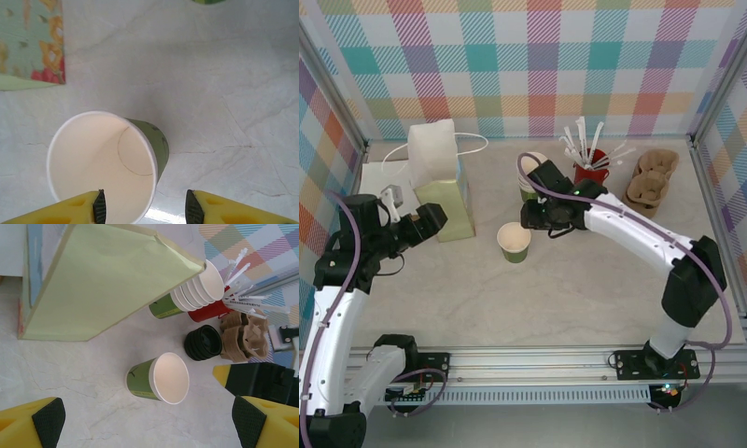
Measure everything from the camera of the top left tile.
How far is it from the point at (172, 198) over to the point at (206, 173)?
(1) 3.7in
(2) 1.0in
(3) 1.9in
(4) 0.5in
(3) 1.9in
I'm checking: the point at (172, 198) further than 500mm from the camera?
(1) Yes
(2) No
(2) No
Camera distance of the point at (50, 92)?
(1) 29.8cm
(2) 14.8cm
(1) 29.8cm
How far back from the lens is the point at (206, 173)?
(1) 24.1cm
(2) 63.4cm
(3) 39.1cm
(1) 24.1cm
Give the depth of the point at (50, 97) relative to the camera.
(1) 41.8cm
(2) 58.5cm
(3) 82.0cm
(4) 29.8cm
(4) 29.8cm
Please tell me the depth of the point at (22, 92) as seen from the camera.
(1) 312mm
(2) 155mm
(1) 312mm
